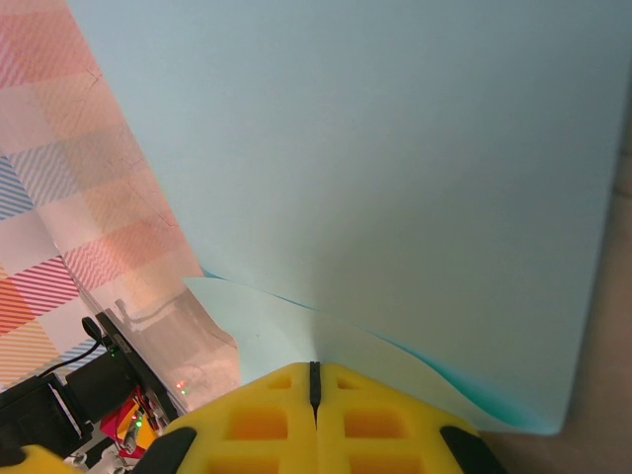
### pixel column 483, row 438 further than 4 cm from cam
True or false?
True.

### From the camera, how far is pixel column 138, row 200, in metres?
The z-distance from the camera to pixel column 138, row 200 is 0.150 m.

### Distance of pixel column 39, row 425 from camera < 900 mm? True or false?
True.

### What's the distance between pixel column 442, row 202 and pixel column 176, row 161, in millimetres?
The estimated distance from pixel column 176, row 161 to pixel column 442, row 202 is 78 mm.

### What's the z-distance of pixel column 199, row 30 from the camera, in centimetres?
The estimated depth of pixel column 199, row 30 from the camera is 6.8 cm.

